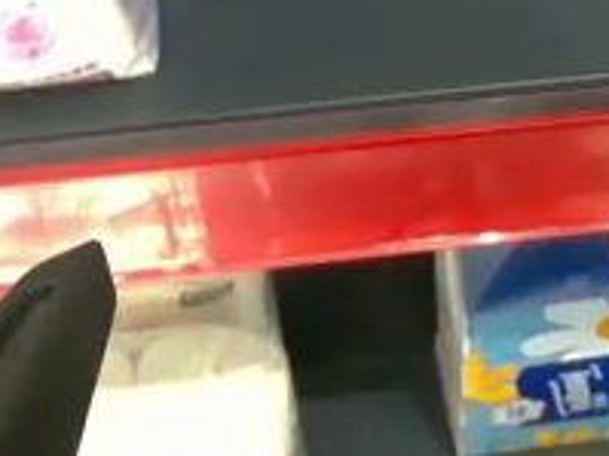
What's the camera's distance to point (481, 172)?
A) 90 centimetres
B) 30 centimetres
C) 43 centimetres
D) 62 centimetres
B)

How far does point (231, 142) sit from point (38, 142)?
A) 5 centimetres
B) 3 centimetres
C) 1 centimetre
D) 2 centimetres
A)

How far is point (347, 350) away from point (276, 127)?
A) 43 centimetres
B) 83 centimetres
A)

